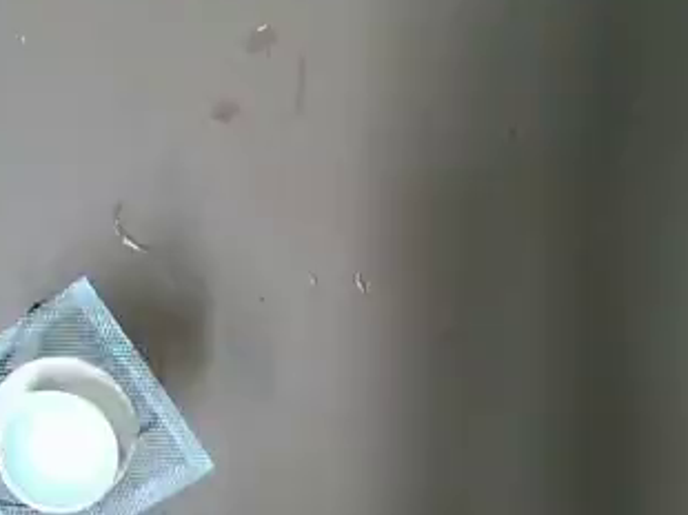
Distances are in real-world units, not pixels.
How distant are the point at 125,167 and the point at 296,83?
127 mm

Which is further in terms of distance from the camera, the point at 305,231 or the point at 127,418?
the point at 305,231

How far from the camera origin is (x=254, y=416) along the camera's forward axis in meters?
0.593

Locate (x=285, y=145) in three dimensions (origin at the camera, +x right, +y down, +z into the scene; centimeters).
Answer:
(-4.1, -7.5, 58.5)

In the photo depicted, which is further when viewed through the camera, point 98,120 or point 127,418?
point 98,120

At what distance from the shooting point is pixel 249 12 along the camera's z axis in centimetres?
57.8

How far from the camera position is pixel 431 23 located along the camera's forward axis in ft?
1.940

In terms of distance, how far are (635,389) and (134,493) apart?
35.5cm

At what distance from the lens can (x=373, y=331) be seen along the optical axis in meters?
0.598

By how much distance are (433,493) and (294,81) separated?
0.300m

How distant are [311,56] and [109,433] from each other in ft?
0.937

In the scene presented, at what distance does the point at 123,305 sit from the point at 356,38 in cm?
23.7

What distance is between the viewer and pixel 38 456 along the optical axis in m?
0.430

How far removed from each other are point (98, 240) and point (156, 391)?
6.29 inches

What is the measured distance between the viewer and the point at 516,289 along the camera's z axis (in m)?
0.606

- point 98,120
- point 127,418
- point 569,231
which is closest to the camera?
point 127,418

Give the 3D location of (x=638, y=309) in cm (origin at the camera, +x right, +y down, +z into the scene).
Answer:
(19.7, 3.7, 61.6)

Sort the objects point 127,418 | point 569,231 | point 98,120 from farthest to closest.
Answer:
point 569,231 → point 98,120 → point 127,418

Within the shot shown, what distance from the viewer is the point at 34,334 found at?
1.473ft

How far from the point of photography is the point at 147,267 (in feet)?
1.901

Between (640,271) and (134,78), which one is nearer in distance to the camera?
(134,78)

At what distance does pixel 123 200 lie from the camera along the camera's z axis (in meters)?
0.575

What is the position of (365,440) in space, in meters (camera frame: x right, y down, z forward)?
(0.014, 0.128, 0.602)
